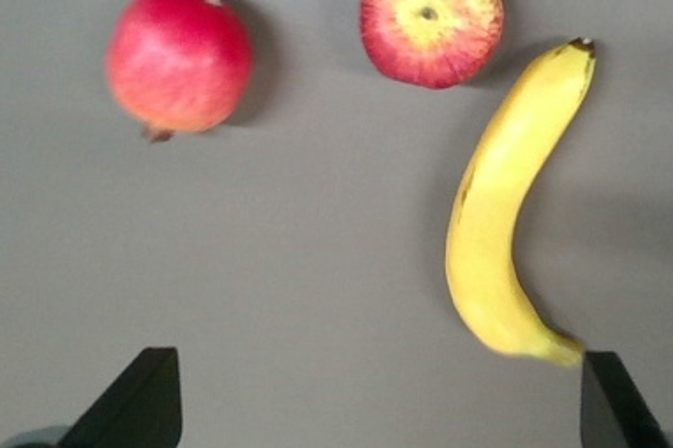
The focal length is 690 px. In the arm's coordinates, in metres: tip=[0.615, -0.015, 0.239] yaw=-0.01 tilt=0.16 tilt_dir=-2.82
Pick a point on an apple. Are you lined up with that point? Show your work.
Apple: at (430, 9)
Spot straight below the gripper: (465, 185)
Gap right in the image ~ -0.012 m
Gap up in the image ~ 0.095 m
Image right, in the arm's axes = (cos(yaw), sin(yaw)) = (cos(-0.01), sin(-0.01)) = (1.000, -0.010)
Image up, in the arm's axes = (-sin(yaw), cos(yaw)) = (0.010, 1.000)
Move = gap right * image right + gap up * image up = -0.012 * (1.000, -0.010) + 0.095 * (0.010, 1.000) = (-0.011, 0.095) m
New position = tip + move = (0.615, -0.015) + (-0.011, 0.095) = (0.604, 0.080) m
Distance to move = sqrt((-0.011)**2 + 0.095**2) = 0.096 m
Lined up (within 0.02 m)? 0.096 >= 0.02, so no
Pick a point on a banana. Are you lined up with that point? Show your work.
Banana: at (520, 136)
Spot straight below the gripper: (465, 185)
Gap right in the image ~ 0.030 m
Gap up in the image ~ 0.028 m
Image right, in the arm's axes = (cos(yaw), sin(yaw)) = (cos(-0.01), sin(-0.01)) = (1.000, -0.010)
Image up, in the arm's axes = (-sin(yaw), cos(yaw)) = (0.010, 1.000)
Move = gap right * image right + gap up * image up = 0.030 * (1.000, -0.010) + 0.028 * (0.010, 1.000) = (0.030, 0.028) m
New position = tip + move = (0.615, -0.015) + (0.030, 0.028) = (0.645, 0.013) m
Distance to move = sqrt(0.030**2 + 0.028**2) = 0.041 m
Lined up (within 0.02 m)? 0.041 >= 0.02, so no
